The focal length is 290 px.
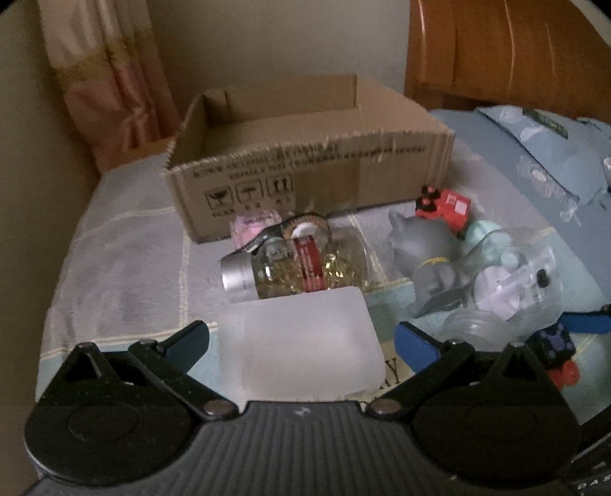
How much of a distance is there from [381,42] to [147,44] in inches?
26.79

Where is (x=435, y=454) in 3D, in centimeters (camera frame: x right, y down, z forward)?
(2.6, 3.8, 4.0)

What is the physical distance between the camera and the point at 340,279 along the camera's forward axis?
0.602 feet

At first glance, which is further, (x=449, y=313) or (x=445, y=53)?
(x=445, y=53)

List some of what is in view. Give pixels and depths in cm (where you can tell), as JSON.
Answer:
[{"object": "wooden headboard", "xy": [508, 53]}, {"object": "frosted white cup", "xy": [302, 340], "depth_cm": 13.8}, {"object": "silver cap", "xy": [238, 278], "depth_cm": 17.0}, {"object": "open cardboard box", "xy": [306, 160], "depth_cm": 20.6}, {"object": "curtain", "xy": [107, 76], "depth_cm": 37.4}, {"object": "red toy block", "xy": [447, 206], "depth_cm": 22.2}]

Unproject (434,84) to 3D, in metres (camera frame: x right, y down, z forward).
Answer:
(0.371, -0.480, 0.627)

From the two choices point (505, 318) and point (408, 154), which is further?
point (408, 154)

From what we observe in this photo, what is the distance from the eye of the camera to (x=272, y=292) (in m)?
0.17

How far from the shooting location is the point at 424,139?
0.686 feet

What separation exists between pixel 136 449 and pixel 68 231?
0.62 meters

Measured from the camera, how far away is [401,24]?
2.081 ft

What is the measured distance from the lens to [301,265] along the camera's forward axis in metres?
0.17

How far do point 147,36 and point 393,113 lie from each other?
22.81 inches

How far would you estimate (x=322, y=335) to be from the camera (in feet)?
0.46

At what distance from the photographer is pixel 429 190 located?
9.21 inches

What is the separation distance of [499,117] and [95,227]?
37.36 inches

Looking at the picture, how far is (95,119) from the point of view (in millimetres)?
442

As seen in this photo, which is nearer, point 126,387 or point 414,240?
point 126,387
